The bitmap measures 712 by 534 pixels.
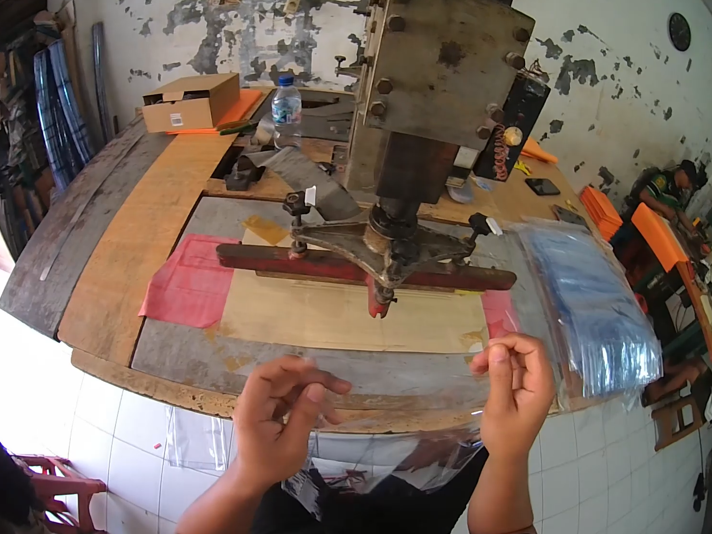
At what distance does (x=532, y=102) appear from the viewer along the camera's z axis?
44.2 cm

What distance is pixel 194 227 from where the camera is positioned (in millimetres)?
522

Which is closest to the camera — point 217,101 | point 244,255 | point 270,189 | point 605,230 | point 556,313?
point 244,255

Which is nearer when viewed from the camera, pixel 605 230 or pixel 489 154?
pixel 489 154

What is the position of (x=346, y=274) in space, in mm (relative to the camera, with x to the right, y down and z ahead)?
(-14, 11, 434)

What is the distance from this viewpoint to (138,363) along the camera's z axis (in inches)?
13.72

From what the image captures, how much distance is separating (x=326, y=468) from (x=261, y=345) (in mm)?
857

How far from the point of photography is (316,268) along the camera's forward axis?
0.427 meters

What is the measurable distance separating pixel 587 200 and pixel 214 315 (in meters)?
2.379

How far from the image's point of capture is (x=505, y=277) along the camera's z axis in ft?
1.514

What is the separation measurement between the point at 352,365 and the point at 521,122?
54.7 cm

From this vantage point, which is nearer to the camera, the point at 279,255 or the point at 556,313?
the point at 279,255

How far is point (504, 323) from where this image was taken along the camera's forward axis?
0.491 metres

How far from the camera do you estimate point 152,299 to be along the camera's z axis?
1.358 ft

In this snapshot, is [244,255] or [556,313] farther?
[556,313]

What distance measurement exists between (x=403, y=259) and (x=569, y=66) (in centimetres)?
178.9

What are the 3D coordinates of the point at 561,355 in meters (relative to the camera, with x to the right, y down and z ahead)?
(0.403, 0.177, 0.462)

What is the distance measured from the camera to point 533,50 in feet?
3.466

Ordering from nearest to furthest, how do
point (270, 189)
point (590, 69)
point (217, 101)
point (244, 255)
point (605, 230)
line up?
1. point (244, 255)
2. point (270, 189)
3. point (217, 101)
4. point (590, 69)
5. point (605, 230)

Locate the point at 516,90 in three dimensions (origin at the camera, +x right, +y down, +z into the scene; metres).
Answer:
(0.304, -0.331, 0.426)

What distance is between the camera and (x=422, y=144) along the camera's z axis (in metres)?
0.253

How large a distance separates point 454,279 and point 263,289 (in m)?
0.307

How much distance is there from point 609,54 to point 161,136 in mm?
2308
